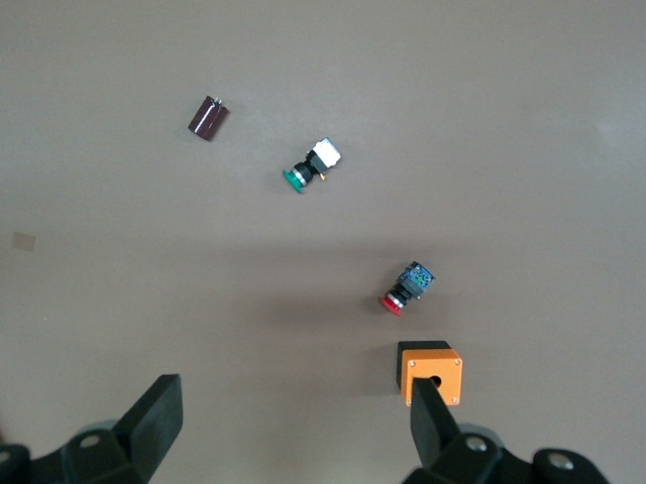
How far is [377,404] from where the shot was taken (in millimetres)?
613

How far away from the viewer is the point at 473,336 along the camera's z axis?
23.61 inches

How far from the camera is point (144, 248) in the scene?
558mm

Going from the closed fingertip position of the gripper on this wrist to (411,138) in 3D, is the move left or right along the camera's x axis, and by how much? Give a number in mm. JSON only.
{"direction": "right", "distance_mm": 131}

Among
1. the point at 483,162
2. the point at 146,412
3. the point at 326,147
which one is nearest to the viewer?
the point at 146,412

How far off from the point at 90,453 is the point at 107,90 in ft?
1.783

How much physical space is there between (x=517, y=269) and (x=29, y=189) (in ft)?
2.331

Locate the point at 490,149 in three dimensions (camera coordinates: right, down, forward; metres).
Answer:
(0.234, -0.134, 0.553)

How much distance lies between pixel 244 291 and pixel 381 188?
0.249 meters

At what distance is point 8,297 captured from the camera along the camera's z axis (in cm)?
56.2

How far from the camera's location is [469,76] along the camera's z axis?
53.4 centimetres

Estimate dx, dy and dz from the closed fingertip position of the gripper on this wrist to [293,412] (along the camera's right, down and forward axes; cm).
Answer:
(-4.0, 20.6, 44.6)

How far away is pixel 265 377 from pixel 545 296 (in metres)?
0.446

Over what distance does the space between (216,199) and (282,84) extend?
0.182m

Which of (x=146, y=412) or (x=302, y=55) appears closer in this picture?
(x=146, y=412)

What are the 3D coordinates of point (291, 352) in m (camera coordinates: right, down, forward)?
(-0.052, 0.165, 0.593)

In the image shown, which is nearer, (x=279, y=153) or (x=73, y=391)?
(x=279, y=153)

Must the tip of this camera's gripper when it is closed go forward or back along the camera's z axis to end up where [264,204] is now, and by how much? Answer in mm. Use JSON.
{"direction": "forward", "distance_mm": 390}

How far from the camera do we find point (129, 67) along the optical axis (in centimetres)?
51.6

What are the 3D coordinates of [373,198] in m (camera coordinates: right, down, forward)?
(0.069, -0.065, 0.558)

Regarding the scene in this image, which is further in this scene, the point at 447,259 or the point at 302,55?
the point at 447,259

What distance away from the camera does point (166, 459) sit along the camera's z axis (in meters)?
0.616

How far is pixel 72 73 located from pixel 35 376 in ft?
1.462

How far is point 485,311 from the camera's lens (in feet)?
1.947

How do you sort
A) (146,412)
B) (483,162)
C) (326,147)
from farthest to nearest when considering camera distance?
(483,162), (326,147), (146,412)

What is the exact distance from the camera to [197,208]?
21.70 inches

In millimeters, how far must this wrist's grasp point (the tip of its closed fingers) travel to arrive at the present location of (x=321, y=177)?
415
